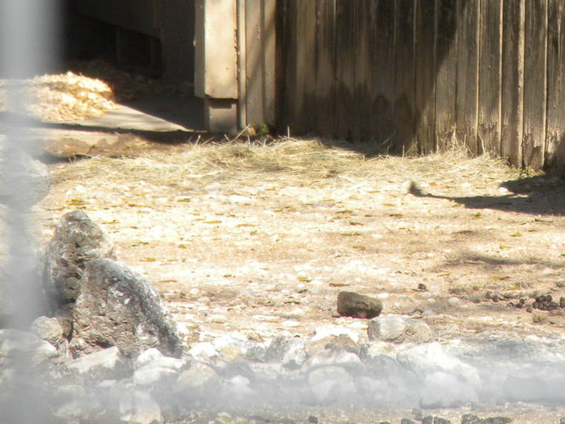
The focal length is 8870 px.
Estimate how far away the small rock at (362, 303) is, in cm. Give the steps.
Endpoints: (336, 303), (383, 308)
True size ≈ 10.3 cm
Size in the image = √((383 - 336)² + (308 - 303)²) = 47 px
Depth = focal length × true size / size in the image = 8870 × 10.3 / 47 = 1943.9 cm
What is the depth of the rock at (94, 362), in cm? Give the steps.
Endpoints: (70, 373), (125, 358)
True size ≈ 11.1 cm
Size in the image = √((125 - 70)² + (373 - 358)²) = 57 px
Depth = focal length × true size / size in the image = 8870 × 11.1 / 57 = 1727.3 cm
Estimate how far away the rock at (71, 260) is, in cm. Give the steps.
Endpoints: (103, 231), (47, 292)
True size ≈ 17.8 cm
Size in the image = √((103 - 47)² + (292 - 231)²) = 83 px
Depth = focal length × true size / size in the image = 8870 × 17.8 / 83 = 1902.2 cm
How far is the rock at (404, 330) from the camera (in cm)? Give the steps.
Endpoints: (367, 326), (432, 332)
True size ≈ 13.2 cm
Size in the image = √((432 - 367)² + (332 - 326)²) = 65 px
Depth = focal length × true size / size in the image = 8870 × 13.2 / 65 = 1801.3 cm
